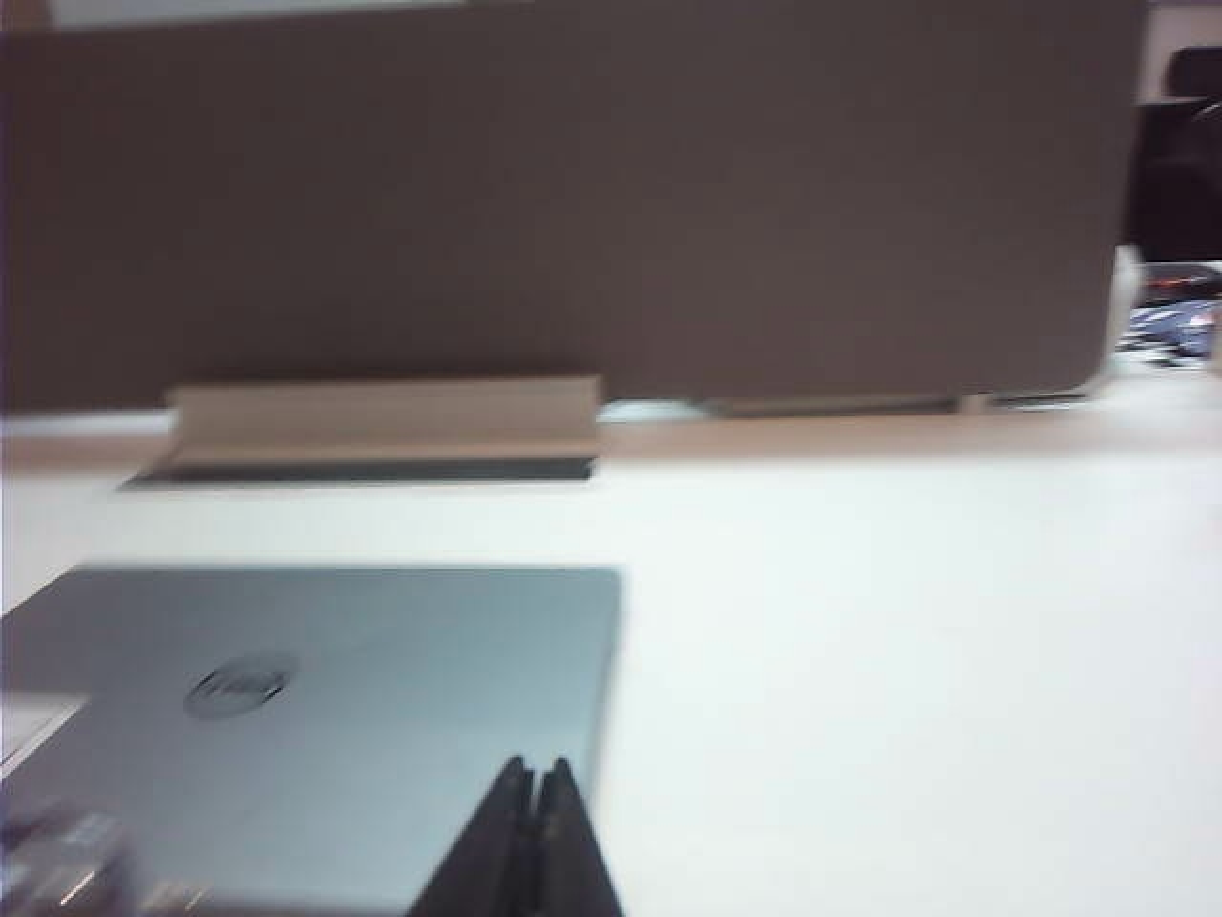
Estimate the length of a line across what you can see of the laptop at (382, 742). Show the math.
True span ≈ 22.9 cm
Edge pixels: (41, 742), (596, 742)
Apparent span = 596 − 41 = 555 px
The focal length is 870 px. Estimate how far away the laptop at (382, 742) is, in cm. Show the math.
Distance from the camera = focal length × true span ÷ apparent span = 870 × 22.9 ÷ 555 = 35.9 cm
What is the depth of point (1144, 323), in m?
1.007
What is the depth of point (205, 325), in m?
0.746
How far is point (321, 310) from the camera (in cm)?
73.3
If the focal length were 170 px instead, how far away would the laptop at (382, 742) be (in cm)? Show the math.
Distance from the camera = focal length × true span ÷ apparent span = 170 × 22.9 ÷ 555 = 7.0 cm
